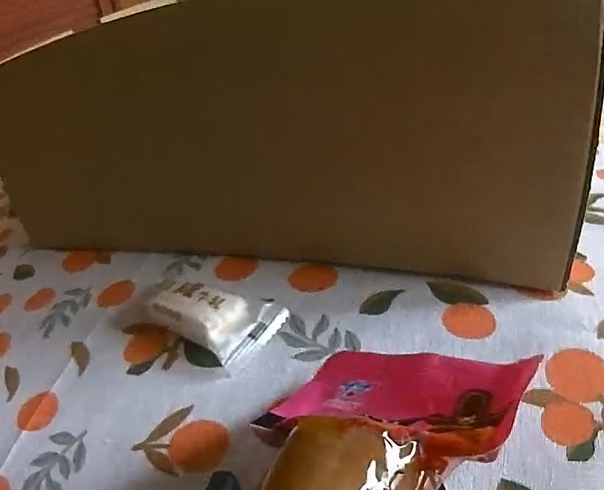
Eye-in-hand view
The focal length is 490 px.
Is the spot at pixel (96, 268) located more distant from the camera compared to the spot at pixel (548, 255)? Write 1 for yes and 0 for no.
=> 1
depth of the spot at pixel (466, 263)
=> About 0.192 metres.
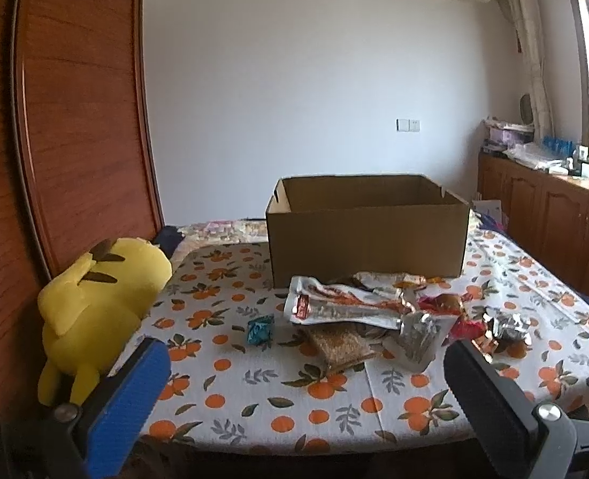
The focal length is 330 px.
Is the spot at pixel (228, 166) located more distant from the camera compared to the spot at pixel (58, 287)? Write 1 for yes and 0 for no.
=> 1
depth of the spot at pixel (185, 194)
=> About 2.365 metres.
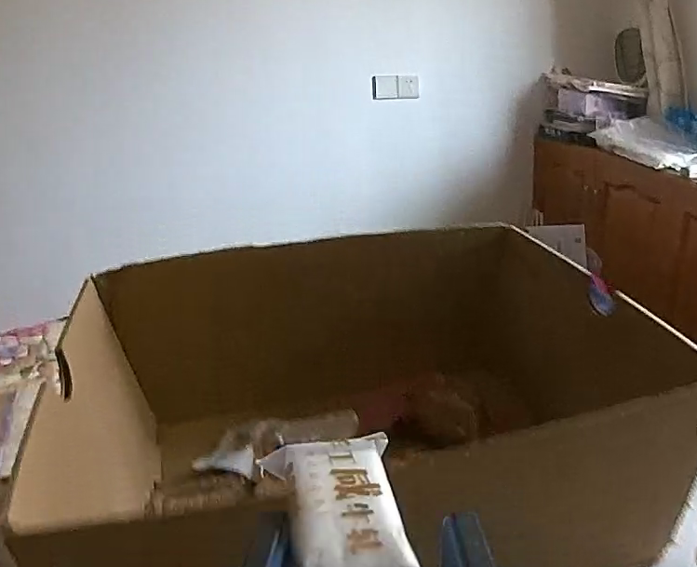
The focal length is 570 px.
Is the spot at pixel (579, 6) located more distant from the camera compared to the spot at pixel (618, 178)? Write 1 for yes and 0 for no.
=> 1
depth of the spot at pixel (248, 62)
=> About 1.839 metres.
